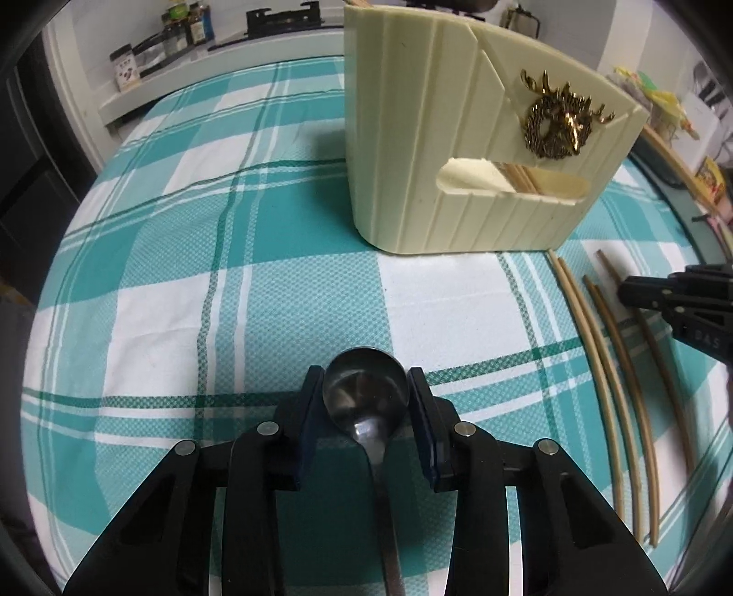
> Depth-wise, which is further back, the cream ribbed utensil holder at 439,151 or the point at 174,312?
The point at 174,312
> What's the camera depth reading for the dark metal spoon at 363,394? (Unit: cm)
10.2 cm
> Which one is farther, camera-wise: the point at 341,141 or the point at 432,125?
The point at 341,141
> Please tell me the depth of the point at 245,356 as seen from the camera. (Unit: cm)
12.9 cm
